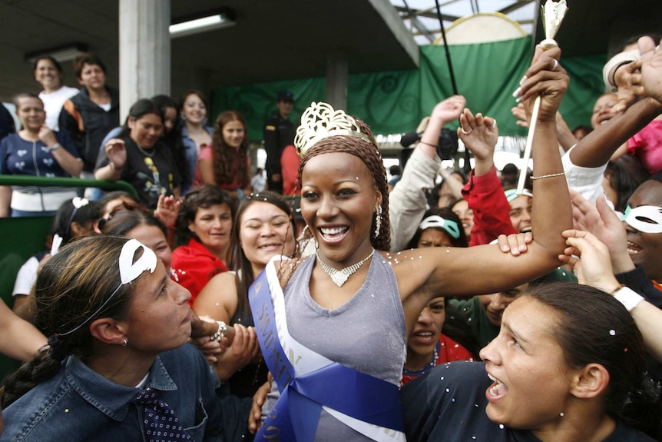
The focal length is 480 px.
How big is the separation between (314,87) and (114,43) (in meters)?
3.76

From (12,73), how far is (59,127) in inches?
266

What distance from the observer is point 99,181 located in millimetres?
3465

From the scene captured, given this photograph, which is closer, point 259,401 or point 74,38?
point 259,401

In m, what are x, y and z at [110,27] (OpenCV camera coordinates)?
(-3.51, -3.09, 7.70)

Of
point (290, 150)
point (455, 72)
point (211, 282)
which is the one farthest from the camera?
point (455, 72)

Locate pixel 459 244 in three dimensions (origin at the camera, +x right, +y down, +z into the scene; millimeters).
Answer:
(770, 138, 2889)

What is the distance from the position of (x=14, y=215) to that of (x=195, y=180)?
6.07ft

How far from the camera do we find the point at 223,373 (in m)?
2.10

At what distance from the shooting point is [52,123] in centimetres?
503

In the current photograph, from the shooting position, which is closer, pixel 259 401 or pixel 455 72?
pixel 259 401

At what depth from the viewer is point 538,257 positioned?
1.53m

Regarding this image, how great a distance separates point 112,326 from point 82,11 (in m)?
7.18

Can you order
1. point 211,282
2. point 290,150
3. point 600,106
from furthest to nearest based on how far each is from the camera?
point 290,150 > point 600,106 > point 211,282

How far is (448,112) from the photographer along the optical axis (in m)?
2.40

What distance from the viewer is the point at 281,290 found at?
1.78 m

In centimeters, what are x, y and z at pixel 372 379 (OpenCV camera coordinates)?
(13, 50, 153)

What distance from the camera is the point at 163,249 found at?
257cm

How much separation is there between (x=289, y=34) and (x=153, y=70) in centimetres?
353

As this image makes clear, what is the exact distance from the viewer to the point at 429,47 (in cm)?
891

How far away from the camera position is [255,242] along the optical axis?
2.63 meters

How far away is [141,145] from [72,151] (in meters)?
1.02

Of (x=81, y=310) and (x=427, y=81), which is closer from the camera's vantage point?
(x=81, y=310)
